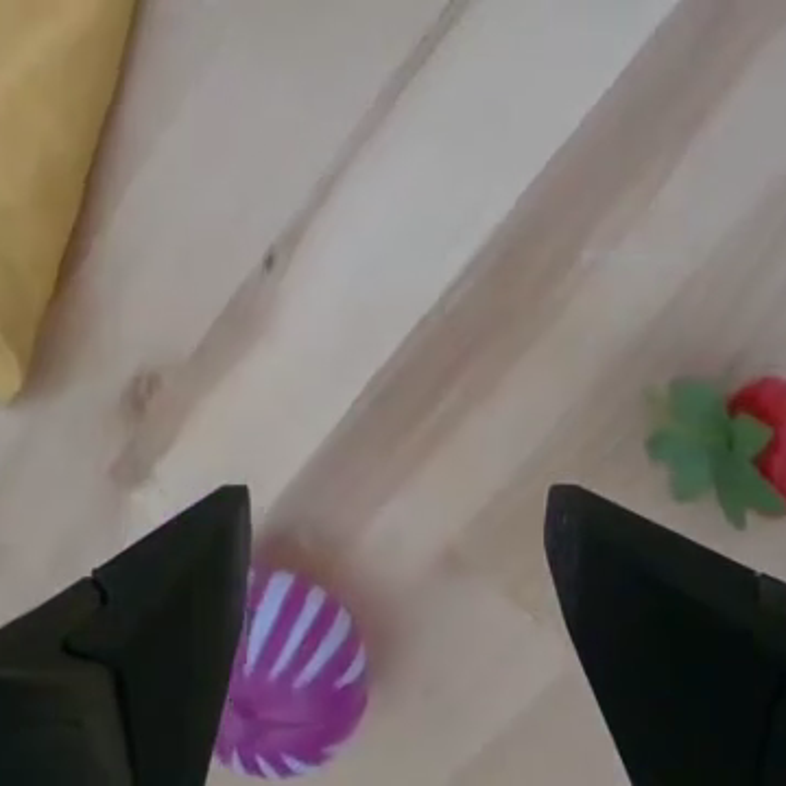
Horizontally, the pink-and-white striped ball at column 289, row 704 is offset from the gripper to the left.
To be aimed dead at the pink-and-white striped ball at column 289, row 704, I should move in my camera view down.
Depth-wise, along the approach, the pink-and-white striped ball at column 289, row 704 lies in front of the fingers by 4.3 centimeters.
